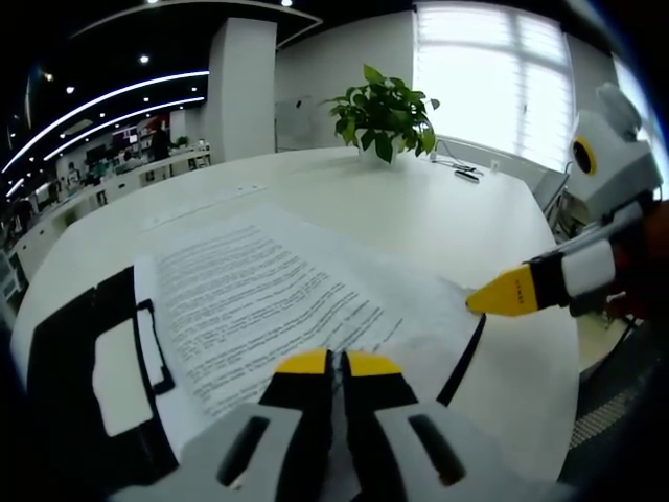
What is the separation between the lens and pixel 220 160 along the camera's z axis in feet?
7.487

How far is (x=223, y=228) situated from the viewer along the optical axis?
0.841 feet

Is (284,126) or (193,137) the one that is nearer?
(284,126)

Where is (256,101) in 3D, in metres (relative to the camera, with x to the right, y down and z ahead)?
(-1.003, -1.855, 2.148)

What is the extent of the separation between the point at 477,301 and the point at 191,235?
0.304 metres

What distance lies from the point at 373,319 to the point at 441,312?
51mm

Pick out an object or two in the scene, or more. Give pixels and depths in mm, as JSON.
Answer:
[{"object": "top page", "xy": [262, 294], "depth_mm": 160}]

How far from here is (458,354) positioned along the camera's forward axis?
11.5 cm

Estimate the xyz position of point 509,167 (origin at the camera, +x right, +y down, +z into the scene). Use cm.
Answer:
(160.7, -77.7, 147.7)

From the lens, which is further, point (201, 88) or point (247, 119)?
point (201, 88)

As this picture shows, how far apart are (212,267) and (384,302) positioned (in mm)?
157

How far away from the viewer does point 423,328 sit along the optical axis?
130 millimetres

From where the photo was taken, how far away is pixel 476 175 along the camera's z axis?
82.4 cm

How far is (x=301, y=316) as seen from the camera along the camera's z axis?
0.143 m

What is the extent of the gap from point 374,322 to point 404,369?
1.55 inches

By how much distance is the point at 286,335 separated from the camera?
12.9 centimetres

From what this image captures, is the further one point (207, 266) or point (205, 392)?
point (207, 266)

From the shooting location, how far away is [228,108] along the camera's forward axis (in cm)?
192.8
